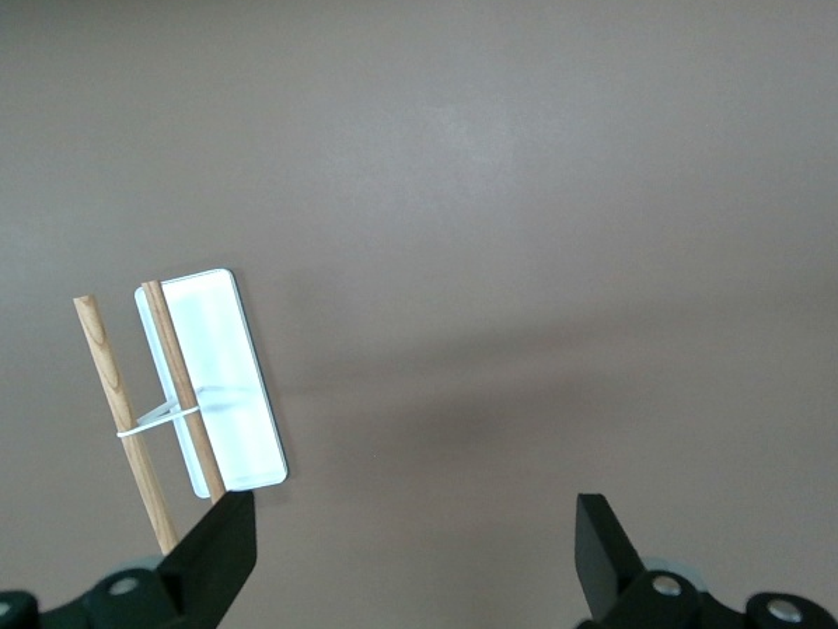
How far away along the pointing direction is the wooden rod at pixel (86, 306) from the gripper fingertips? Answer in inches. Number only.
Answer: 11.0
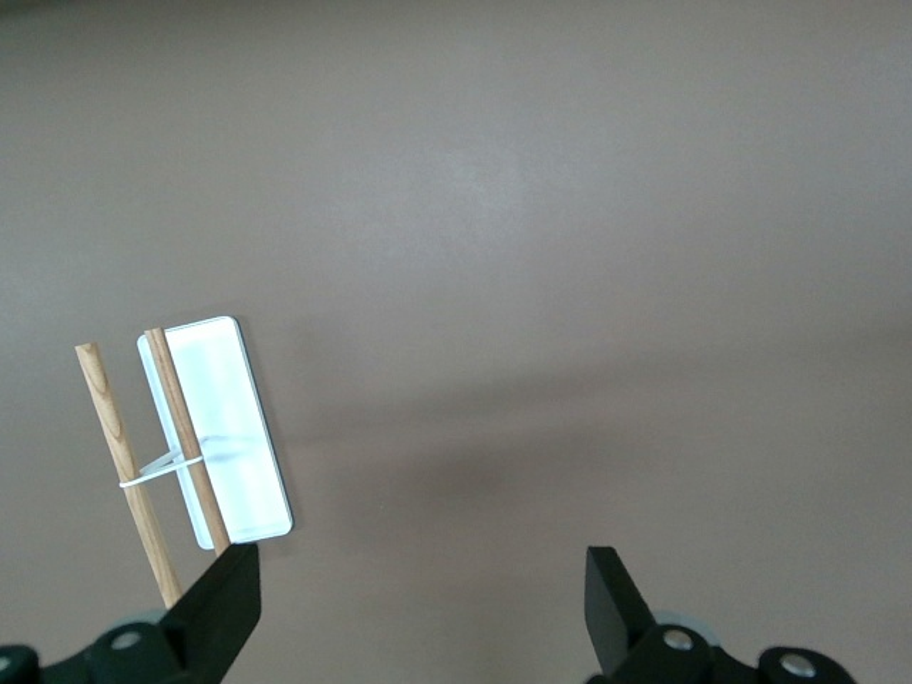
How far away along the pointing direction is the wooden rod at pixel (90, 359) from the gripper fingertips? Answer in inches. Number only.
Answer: 11.0
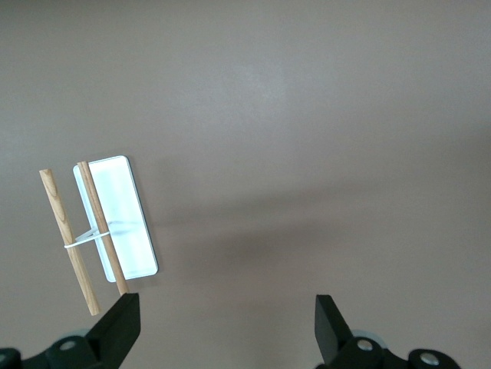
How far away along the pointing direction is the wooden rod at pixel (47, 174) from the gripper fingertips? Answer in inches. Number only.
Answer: 10.7
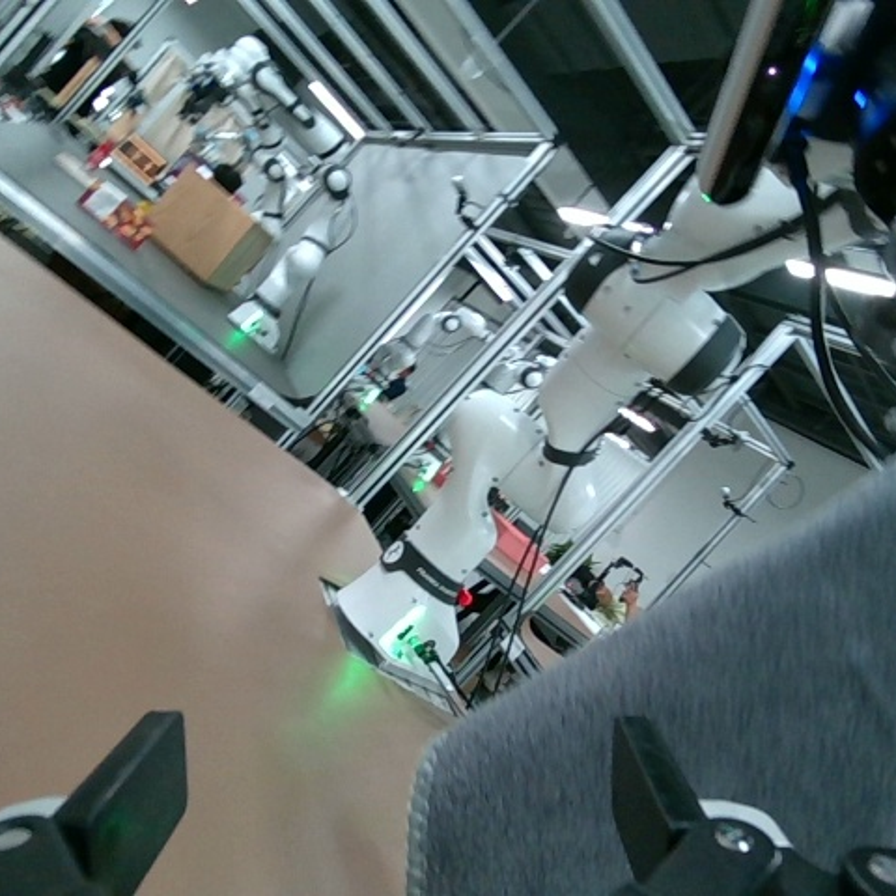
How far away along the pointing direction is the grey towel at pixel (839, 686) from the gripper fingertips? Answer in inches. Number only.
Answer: 0.5
